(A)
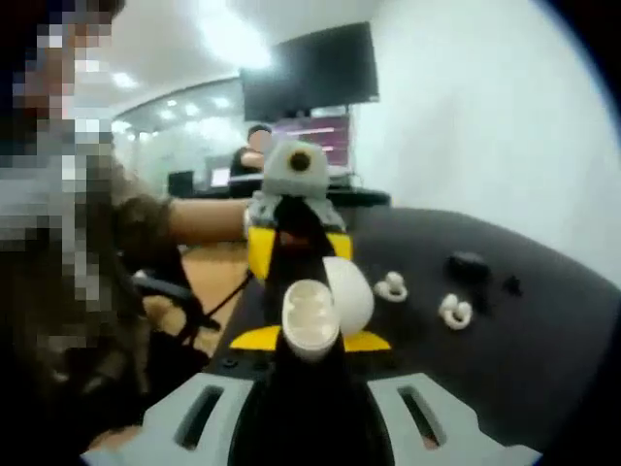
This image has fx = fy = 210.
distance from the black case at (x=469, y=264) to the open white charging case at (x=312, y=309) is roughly 0.19m
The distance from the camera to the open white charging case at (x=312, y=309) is 0.09m.
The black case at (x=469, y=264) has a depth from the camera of 0.18m.
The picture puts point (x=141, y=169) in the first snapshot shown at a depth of 2.17m.
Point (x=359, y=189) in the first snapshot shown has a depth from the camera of 1.46m.
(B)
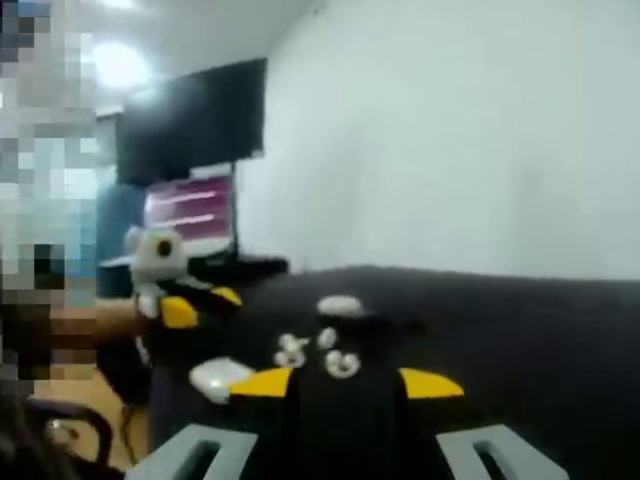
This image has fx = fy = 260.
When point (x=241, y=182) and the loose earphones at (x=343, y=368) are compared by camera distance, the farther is point (x=241, y=182).
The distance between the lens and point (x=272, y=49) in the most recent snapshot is 1.60m.
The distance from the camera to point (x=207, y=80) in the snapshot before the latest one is 1.94m.
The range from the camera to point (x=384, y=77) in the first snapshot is 1.08m.
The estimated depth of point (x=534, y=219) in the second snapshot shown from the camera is 0.42m.
